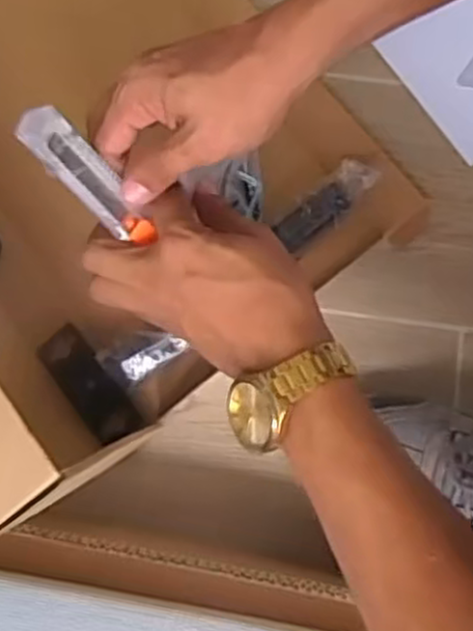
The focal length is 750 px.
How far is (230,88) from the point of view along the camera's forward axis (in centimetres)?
36.1

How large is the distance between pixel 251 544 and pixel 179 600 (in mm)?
66

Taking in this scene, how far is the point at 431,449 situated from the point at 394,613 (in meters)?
0.211

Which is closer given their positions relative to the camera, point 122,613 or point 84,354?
point 122,613

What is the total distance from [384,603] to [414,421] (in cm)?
22.0

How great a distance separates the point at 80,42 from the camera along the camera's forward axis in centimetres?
62.5

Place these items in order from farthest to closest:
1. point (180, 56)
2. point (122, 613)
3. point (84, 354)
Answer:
1. point (84, 354)
2. point (122, 613)
3. point (180, 56)

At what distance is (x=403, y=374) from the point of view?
0.590 metres

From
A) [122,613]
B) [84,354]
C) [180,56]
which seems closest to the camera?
[180,56]

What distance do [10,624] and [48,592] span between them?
0.030m

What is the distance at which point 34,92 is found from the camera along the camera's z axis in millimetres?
626

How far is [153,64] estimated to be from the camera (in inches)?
14.66

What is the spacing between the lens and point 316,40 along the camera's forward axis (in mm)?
348

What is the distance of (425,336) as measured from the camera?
1.942 feet

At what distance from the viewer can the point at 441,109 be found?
62.0 centimetres

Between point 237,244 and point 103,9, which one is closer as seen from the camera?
point 237,244

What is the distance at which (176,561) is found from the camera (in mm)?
501

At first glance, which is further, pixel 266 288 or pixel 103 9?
pixel 103 9

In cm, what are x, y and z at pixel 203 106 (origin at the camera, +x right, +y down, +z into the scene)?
(-1.7, -10.5, 36.6)

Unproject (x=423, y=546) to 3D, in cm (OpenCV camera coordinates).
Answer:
(7.8, 9.5, 33.2)

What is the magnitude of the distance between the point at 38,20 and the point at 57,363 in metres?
0.294

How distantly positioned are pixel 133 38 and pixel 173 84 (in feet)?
0.992

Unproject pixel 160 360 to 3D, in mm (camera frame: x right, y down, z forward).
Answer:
(-57, 32, 566)
